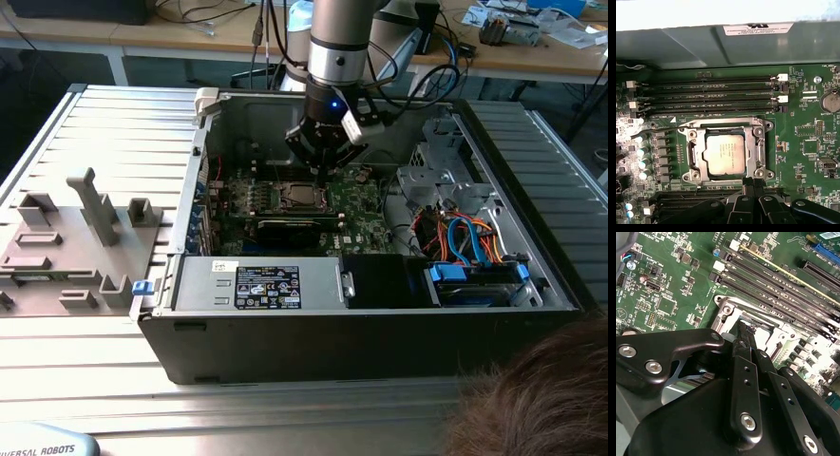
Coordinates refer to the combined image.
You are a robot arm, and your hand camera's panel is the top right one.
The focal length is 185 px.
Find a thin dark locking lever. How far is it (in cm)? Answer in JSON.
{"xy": [662, 129], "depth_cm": 19.5}
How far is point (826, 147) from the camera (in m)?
0.202
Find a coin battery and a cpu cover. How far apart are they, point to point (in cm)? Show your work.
Coin battery: pixel (832, 100), depth ≈ 19.0 cm
Cpu cover: pixel (696, 158), depth ≈ 19.6 cm
Offset across the image ≈ 15.4 cm
Depth offset = 19.6 − 19.0 = 0.6 cm
Total distance = √(offset across the image² + depth offset²) = √(15.4² + 0.6²) = 15.4 cm
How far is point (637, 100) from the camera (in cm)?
18.7
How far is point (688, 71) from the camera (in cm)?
19.2
